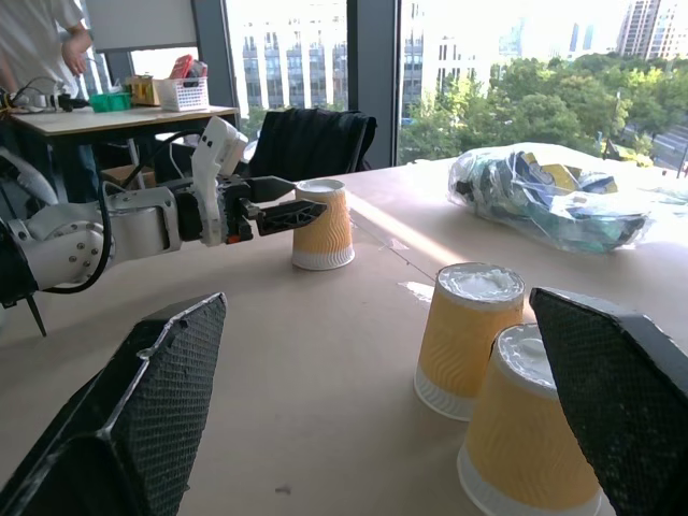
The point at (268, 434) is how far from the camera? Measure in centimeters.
27.0cm
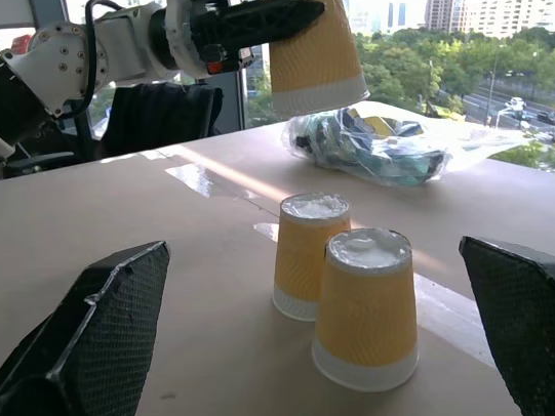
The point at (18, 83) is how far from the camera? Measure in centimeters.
29.7cm
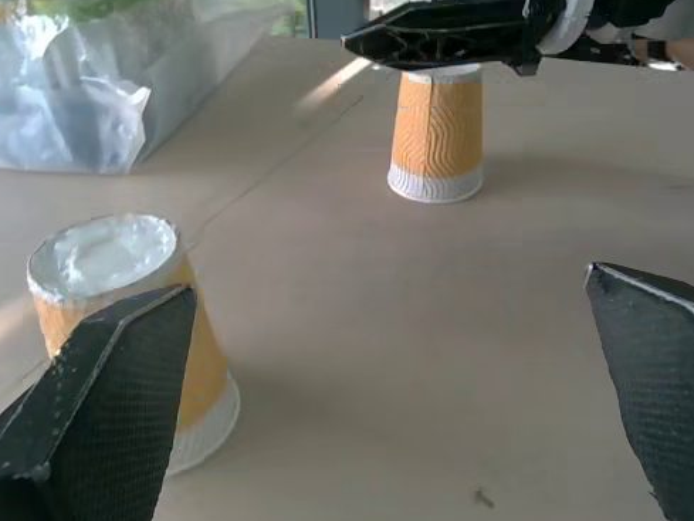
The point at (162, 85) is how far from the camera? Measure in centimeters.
47.8cm
